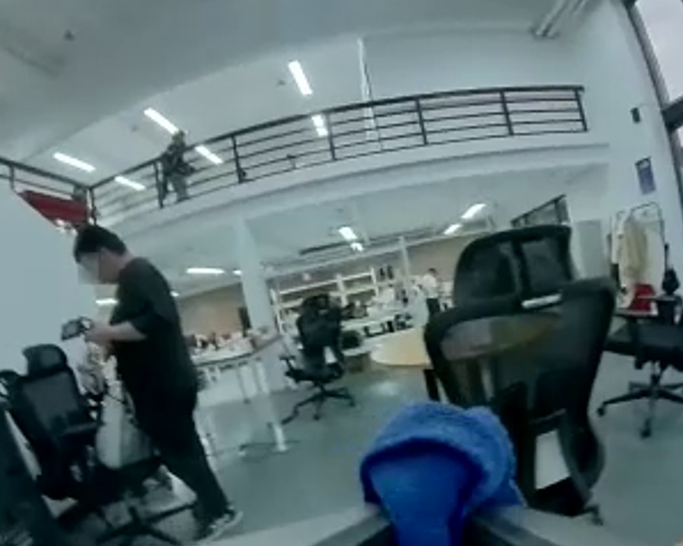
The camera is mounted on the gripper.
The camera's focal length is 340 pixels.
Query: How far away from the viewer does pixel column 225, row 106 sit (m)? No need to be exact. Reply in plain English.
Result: Estimated at 5.8 metres.
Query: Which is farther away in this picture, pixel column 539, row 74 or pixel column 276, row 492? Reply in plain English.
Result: Pixel column 539, row 74 is farther.
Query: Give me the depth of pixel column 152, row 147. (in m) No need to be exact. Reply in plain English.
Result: 6.4 metres.
